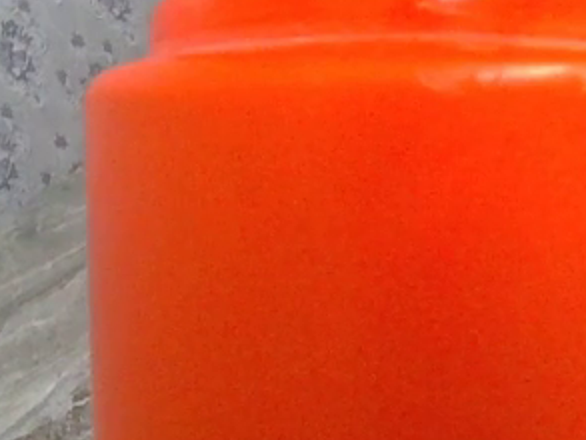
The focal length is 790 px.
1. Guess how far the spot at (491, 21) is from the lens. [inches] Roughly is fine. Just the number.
2
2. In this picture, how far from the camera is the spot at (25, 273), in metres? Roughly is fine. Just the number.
0.56
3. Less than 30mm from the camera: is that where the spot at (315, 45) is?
no
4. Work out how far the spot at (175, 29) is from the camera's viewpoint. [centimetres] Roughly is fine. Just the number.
6
